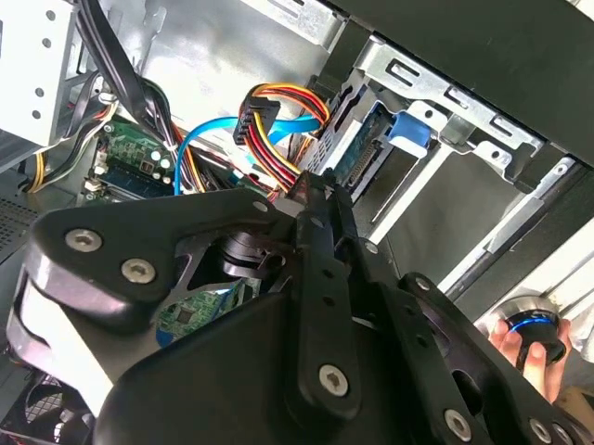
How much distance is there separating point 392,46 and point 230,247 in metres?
0.088

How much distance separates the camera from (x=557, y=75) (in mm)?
125

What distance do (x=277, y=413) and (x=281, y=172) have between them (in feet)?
0.361

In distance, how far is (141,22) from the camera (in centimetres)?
22.2

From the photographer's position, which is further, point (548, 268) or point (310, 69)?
point (548, 268)

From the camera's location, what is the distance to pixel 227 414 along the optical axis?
5.7 centimetres

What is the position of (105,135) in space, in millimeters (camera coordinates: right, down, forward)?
(-157, -71, 303)

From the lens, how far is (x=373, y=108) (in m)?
0.162

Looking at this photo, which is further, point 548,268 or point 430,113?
point 548,268

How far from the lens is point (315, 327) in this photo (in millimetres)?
73

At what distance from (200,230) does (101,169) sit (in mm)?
251

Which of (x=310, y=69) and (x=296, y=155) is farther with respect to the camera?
(x=310, y=69)

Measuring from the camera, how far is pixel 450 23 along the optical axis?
0.385 ft

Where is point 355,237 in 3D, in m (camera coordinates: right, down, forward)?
(0.021, 0.006, 0.128)

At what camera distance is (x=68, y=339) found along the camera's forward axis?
0.064m

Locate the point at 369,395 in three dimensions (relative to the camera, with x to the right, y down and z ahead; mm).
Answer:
(15, 34, 72)

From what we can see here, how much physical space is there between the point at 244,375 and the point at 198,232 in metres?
0.039

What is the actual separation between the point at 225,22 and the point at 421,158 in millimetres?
199

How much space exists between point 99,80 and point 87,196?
0.393 ft

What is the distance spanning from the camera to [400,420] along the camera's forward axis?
0.069 m

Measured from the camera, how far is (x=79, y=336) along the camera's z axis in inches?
2.44

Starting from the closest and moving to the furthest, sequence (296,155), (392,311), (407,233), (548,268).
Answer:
(392,311) → (296,155) → (407,233) → (548,268)

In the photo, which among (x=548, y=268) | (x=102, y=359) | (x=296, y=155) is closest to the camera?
(x=102, y=359)
